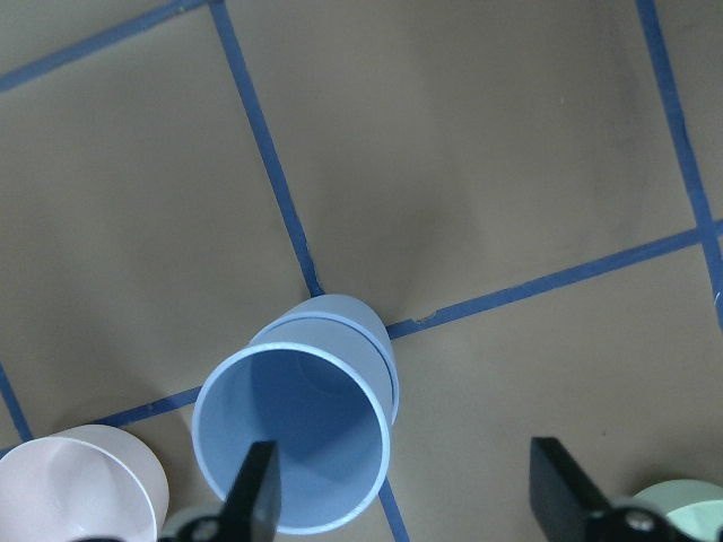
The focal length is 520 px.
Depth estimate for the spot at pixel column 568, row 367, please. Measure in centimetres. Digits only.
34
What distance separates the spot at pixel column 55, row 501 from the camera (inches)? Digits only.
14
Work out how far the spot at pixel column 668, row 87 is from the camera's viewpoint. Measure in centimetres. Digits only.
31
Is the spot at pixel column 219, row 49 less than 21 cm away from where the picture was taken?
no
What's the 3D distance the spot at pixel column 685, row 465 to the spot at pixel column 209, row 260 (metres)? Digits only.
0.34
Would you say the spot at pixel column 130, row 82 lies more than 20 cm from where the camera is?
yes
